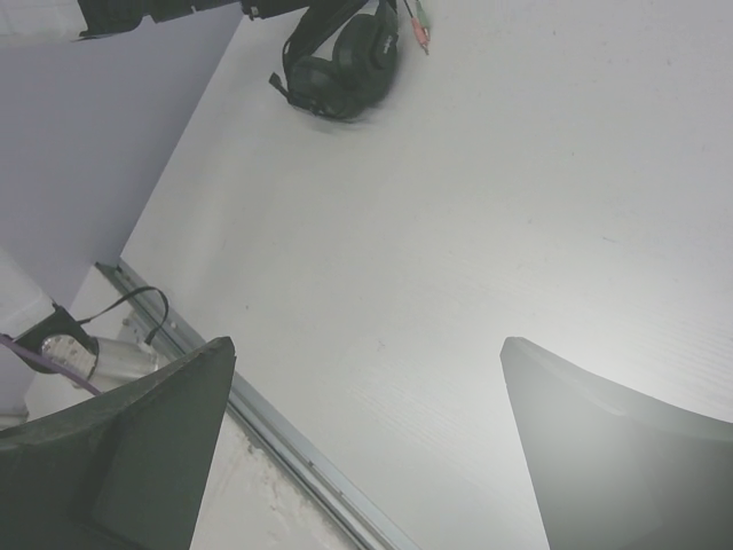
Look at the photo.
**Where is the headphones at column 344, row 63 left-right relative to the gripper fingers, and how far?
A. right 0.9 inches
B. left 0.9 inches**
B

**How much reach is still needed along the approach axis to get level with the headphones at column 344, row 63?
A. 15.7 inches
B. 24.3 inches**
A

